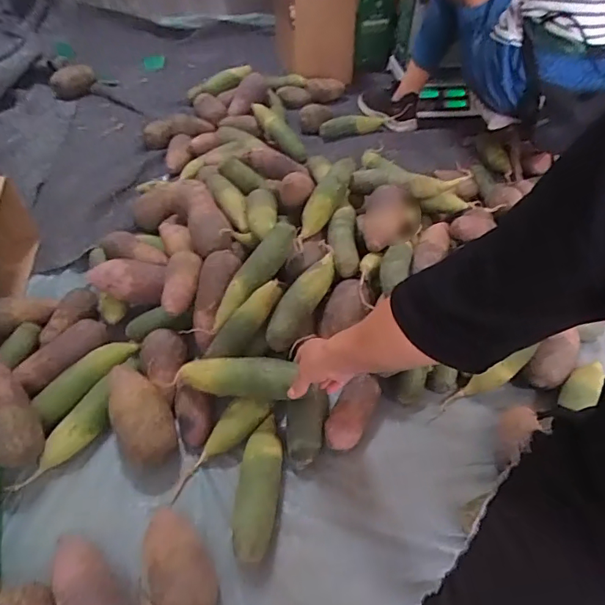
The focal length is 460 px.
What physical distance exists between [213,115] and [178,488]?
42.42 inches

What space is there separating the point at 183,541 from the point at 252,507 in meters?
0.094

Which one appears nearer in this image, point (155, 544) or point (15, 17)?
point (155, 544)

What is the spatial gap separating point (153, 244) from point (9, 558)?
1.867 ft

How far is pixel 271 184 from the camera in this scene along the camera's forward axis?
106.0 cm

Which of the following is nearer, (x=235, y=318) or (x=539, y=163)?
(x=235, y=318)

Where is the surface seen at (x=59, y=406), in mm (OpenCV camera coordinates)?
(-385, 164, 725)

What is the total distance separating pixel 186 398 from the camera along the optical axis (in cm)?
71.2

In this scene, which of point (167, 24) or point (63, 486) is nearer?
point (63, 486)

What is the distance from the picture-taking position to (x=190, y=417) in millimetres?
709

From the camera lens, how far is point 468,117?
4.786 ft

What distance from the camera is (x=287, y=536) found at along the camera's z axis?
619 mm

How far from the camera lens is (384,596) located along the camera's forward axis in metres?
0.576

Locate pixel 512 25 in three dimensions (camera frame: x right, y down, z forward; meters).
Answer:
(0.432, -0.570, 0.941)

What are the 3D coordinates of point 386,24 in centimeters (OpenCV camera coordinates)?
(30.9, -102.3, 168.1)

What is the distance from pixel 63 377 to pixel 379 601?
57.2 cm

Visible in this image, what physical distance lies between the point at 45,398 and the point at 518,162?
47.01 inches

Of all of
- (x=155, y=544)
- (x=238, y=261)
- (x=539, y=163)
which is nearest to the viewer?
(x=155, y=544)

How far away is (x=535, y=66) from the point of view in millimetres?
938

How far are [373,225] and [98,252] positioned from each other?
1.859 ft

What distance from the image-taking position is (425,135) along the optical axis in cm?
139.5

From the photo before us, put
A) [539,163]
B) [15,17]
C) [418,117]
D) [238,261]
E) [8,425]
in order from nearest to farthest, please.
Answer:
1. [8,425]
2. [238,261]
3. [539,163]
4. [418,117]
5. [15,17]

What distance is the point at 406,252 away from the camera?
32.11 inches
